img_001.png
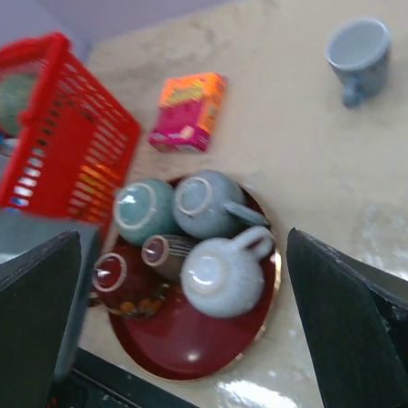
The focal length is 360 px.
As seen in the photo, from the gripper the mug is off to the right.
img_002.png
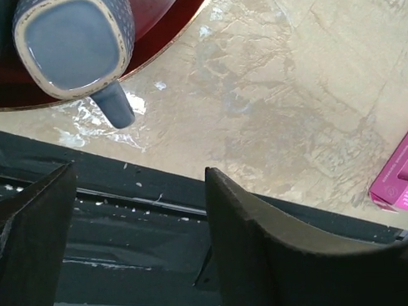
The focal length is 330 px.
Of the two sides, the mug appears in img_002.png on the left.
